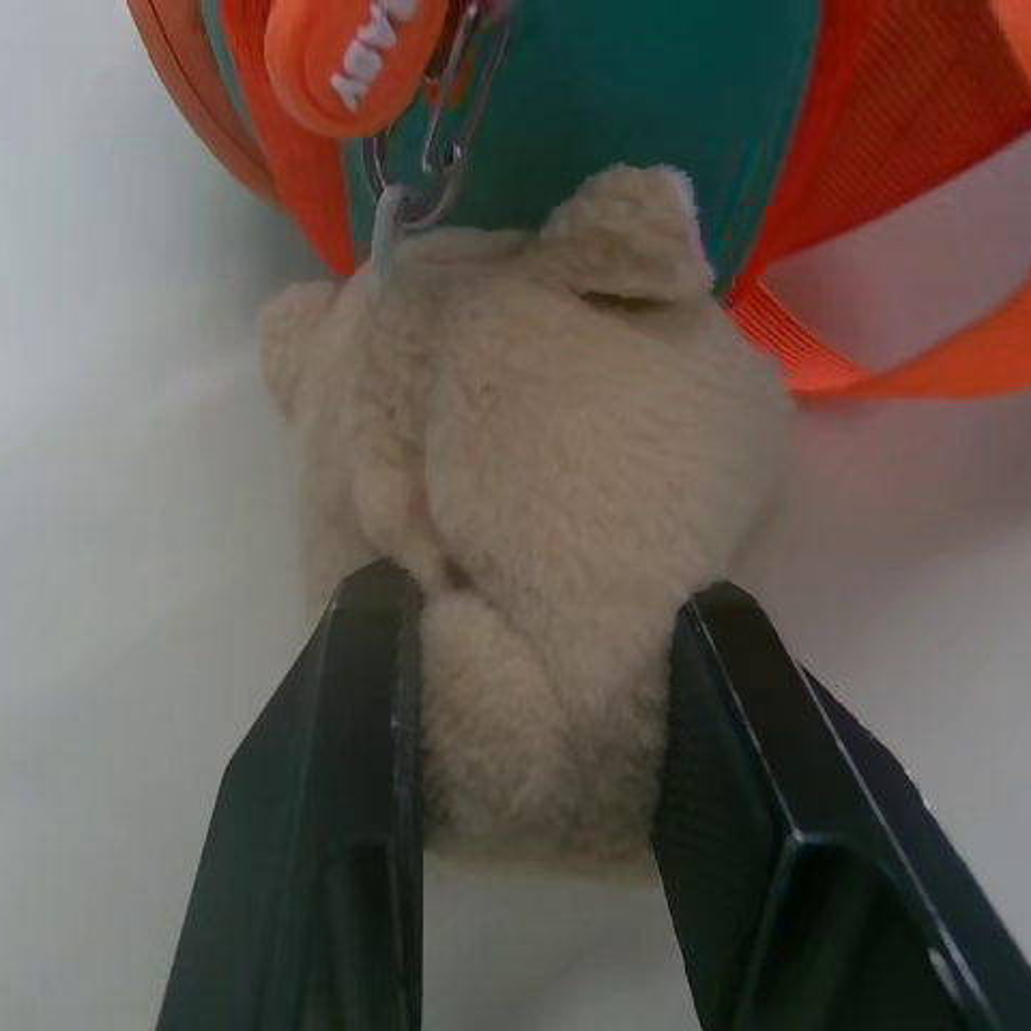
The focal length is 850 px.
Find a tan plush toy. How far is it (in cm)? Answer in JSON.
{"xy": [542, 559], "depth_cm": 8.1}
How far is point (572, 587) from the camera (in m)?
0.08
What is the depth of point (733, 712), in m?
0.07
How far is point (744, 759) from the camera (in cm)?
6.4
